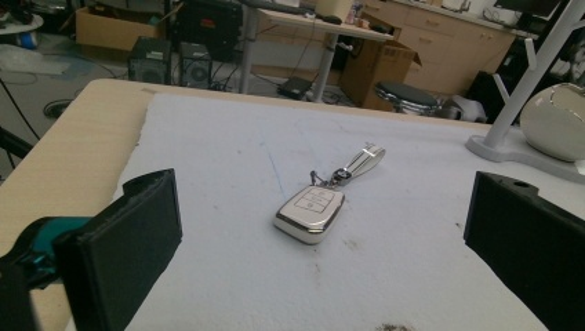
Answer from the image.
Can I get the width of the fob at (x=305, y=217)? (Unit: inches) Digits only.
1.5

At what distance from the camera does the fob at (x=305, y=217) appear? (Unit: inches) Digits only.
9.0

